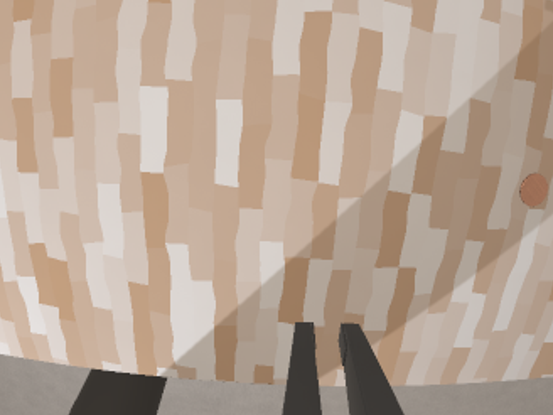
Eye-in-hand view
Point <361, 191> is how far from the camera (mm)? Approximately 239 millimetres.
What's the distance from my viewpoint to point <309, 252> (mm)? Approximately 251 millimetres.
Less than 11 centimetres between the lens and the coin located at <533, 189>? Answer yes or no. No.
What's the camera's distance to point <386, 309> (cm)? Approximately 26.4 centimetres.
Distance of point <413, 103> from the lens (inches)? Approximately 8.8 inches.
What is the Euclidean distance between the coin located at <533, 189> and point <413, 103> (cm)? Approximately 9.9 centimetres.
